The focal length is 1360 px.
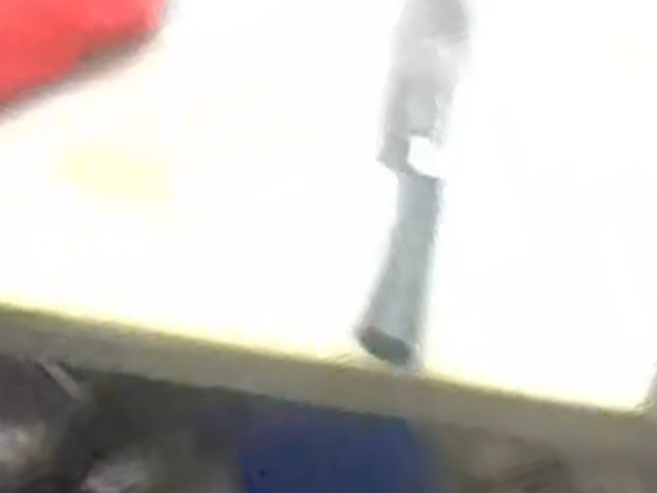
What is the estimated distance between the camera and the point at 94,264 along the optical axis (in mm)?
686

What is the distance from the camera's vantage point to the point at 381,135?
70.4cm

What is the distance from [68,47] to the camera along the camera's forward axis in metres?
0.754

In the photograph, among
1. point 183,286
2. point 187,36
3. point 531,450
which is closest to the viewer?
point 183,286

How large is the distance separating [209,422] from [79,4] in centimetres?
43.5

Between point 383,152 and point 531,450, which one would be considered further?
point 531,450

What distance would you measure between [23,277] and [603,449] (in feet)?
1.844

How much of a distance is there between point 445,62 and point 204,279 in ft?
0.560

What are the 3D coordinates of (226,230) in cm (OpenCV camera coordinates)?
(-5.0, -0.8, 68.6)

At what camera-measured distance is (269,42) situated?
757mm

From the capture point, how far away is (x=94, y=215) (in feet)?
2.252

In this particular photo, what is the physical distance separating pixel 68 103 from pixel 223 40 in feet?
0.302

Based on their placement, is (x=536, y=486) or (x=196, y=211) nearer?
(x=196, y=211)

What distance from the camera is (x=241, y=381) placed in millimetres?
676

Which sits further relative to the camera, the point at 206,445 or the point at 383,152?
the point at 206,445

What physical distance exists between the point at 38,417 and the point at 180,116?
14.83 inches

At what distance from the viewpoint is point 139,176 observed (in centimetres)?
69.1

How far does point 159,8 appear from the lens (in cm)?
77.2

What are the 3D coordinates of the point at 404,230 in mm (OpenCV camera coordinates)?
(36, -8, 652)

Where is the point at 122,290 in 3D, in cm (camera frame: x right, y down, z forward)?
(-10.2, 2.2, 68.5)

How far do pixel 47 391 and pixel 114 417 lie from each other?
0.193ft

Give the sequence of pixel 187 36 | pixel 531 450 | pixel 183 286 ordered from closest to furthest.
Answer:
pixel 183 286, pixel 187 36, pixel 531 450

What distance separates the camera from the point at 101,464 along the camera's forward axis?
1047 mm
